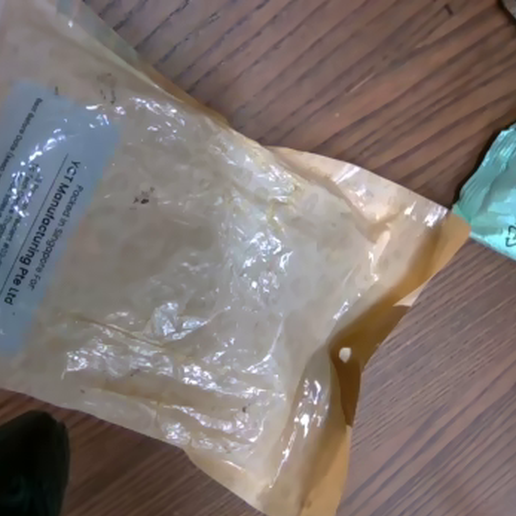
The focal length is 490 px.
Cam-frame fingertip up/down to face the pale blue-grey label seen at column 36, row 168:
Up
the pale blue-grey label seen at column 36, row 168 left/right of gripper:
Left
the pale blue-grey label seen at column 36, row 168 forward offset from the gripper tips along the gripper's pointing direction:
0.069 metres
